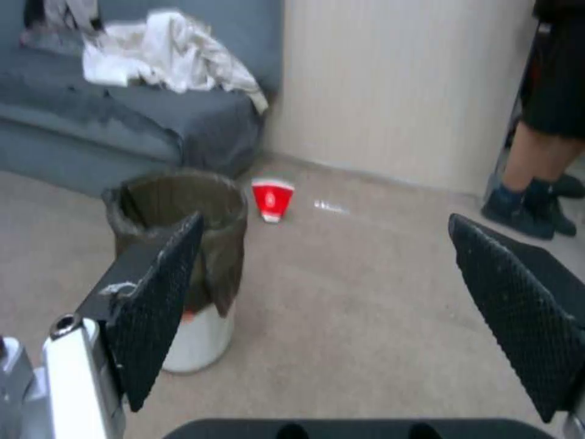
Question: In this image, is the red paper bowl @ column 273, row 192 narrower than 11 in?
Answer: Yes.

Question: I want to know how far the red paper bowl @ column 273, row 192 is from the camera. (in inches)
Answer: 42.1

